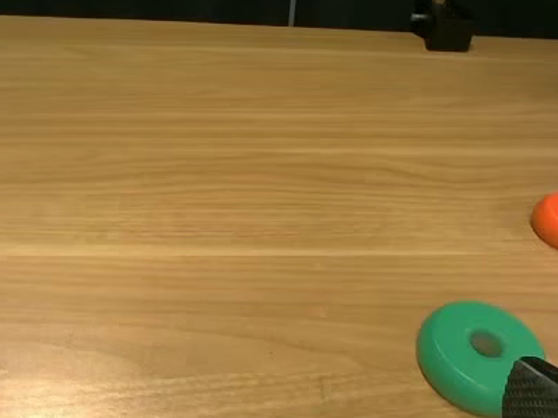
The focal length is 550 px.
How far is the surface at (374, 48) from me, looking through this camera? Tell me briefly.

57.0cm.

For this photo, is the surface at (23, 414) or the surface at (505, 45) closer to the camera? Tell me briefly.

Going with the surface at (23, 414).

Are the camera and the surface at (550, 118) separated by more than 100cm? Answer yes or no.

No

